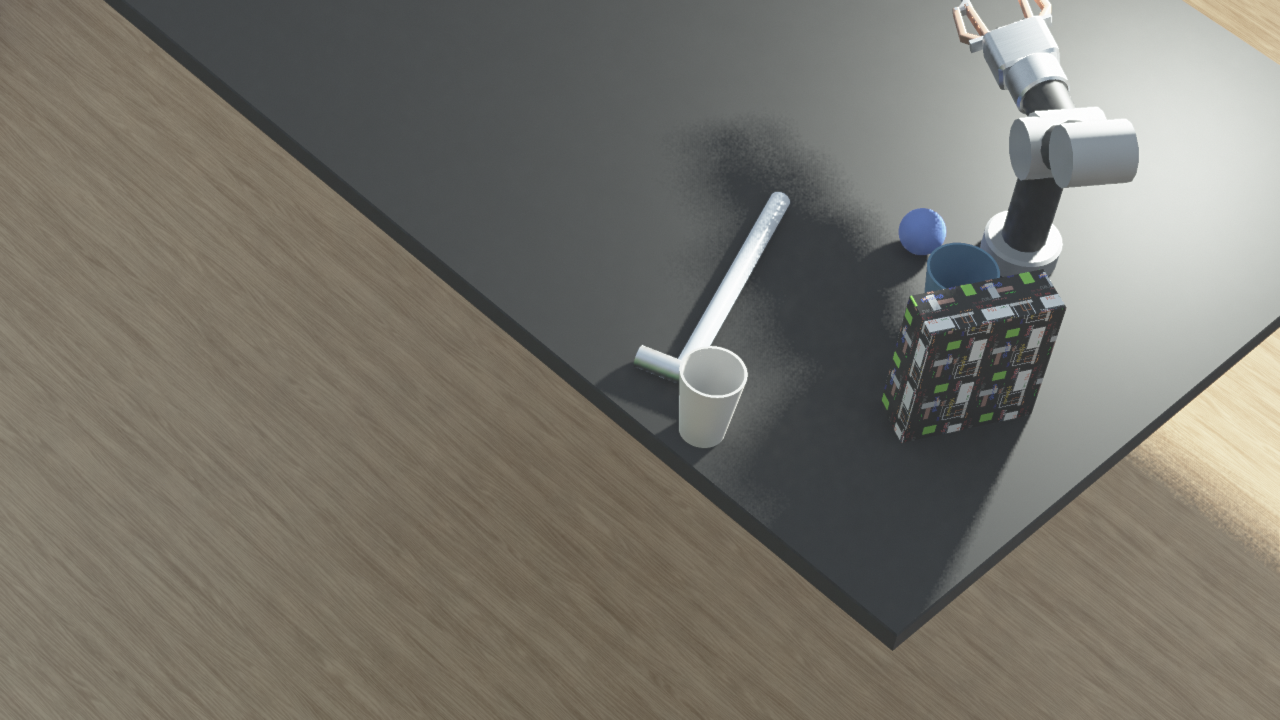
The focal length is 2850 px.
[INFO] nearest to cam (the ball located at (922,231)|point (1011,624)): the ball located at (922,231)
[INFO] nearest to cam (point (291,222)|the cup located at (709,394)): the cup located at (709,394)
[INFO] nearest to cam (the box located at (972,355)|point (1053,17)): the box located at (972,355)
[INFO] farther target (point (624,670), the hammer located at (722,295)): point (624,670)
